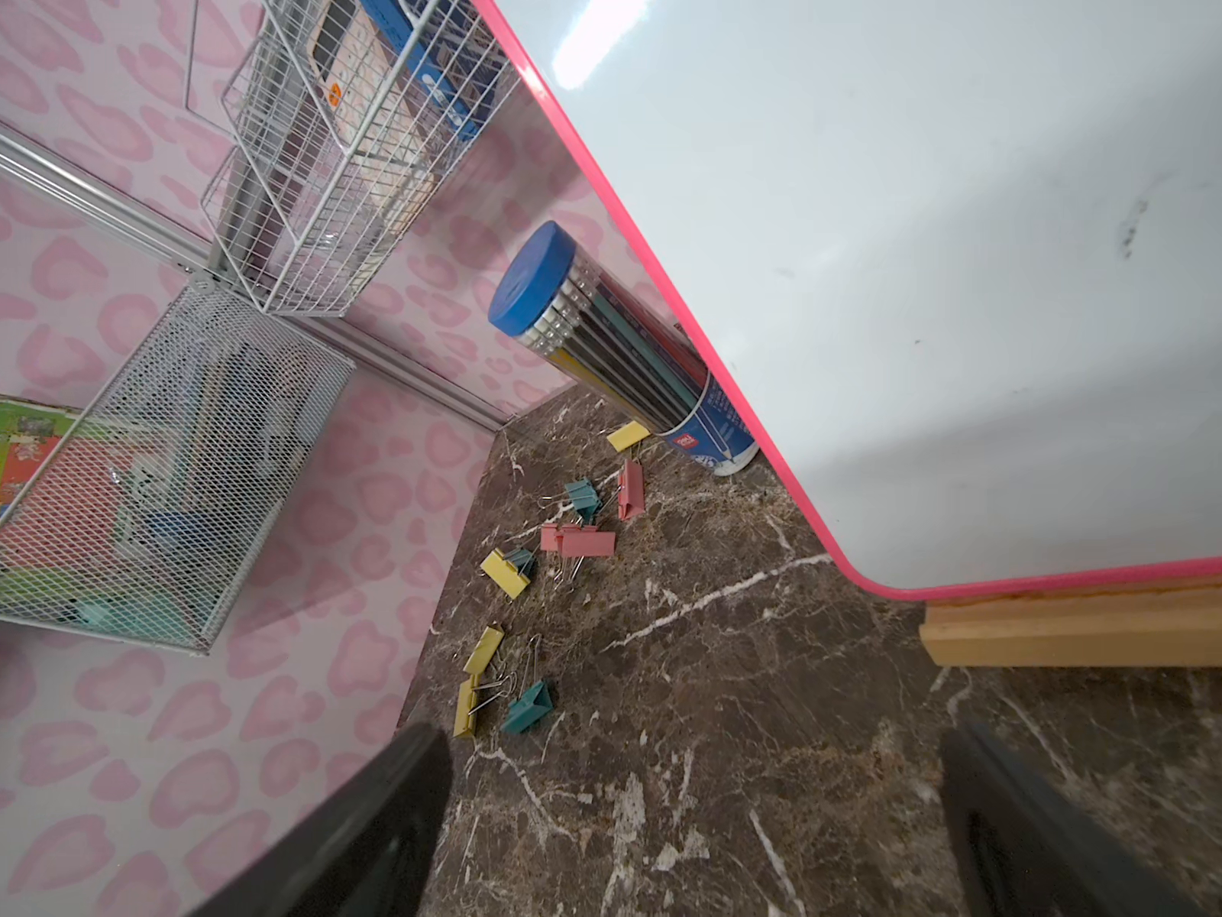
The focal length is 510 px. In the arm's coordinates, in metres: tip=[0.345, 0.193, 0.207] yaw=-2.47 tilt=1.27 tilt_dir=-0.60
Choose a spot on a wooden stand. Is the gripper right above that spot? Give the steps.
Wooden stand: at (1085, 625)
Spot straight below the gripper: (1025, 840)
Offset right in the picture ≈ 0.055 m
Offset up in the picture ≈ 0.048 m
Picture right, in the arm's axes = (cos(yaw), sin(yaw)) = (cos(-2.47), sin(-2.47)) = (-0.783, -0.622)
Picture up, in the arm's axes = (-sin(yaw), cos(yaw)) = (0.622, -0.783)
Move = offset right · picture right + offset up · picture up = 0.055 · (-0.783, -0.622) + 0.048 · (0.622, -0.783) = (-0.013, -0.072) m
Goal = tip + move = (0.345, 0.193) + (-0.013, -0.072) = (0.332, 0.121) m
Distance to move = √((-0.013)² + (-0.072)²) = 0.073 m
Lined up (within 0.02 m)? 0.073 ≥ 0.02, so no
